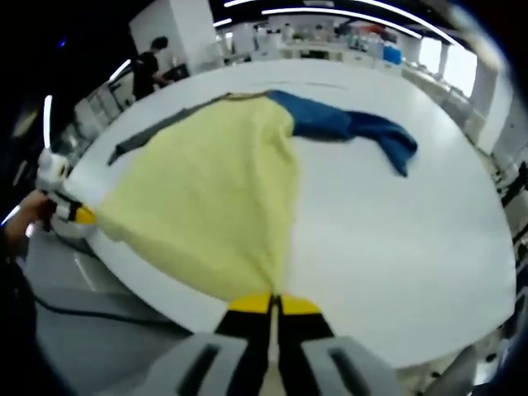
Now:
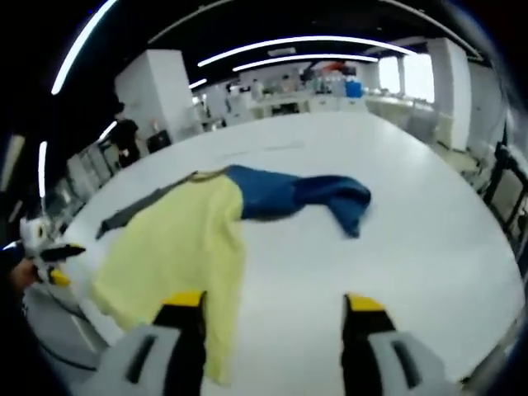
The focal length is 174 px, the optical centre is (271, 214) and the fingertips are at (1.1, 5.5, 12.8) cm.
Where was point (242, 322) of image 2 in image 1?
[296, 239]
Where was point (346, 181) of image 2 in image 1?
[395, 126]
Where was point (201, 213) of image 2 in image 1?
[242, 128]
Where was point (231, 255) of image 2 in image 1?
[284, 166]
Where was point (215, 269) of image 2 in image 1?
[267, 178]
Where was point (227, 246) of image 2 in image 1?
[279, 157]
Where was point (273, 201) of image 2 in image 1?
[329, 124]
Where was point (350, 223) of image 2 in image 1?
[400, 163]
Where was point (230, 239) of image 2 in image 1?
[283, 151]
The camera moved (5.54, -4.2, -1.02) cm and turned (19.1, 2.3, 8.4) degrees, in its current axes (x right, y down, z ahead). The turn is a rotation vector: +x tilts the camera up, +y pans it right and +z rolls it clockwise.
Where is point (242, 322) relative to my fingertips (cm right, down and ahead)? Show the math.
Same point in image 1: (296, 239)
Lens distortion: too large to triangulate
Depth by eye ≈ 15.3 cm
Right of the camera ≈ -3.0 cm
Down from the camera ≈ 11.1 cm
From the fingertips = (right, down, depth) - fingertips = (-3.0, 11.1, 15.3) - (1.1, 5.5, 12.8) = (-4.1, 5.6, 2.5) cm
Between the fingers? no
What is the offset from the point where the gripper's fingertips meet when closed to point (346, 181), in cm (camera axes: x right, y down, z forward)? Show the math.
Same point in image 1: (395, 126)
Lens distortion: too large to triangulate
Depth by eye ≈ 26.0 cm
Right of the camera ≈ 12.2 cm
Down from the camera ≈ -5.4 cm
From the fingertips = (right, down, depth) - fingertips = (12.2, -5.4, 26.0) - (1.1, 5.5, 12.8) = (11.1, -10.9, 13.2) cm
Between the fingers? no
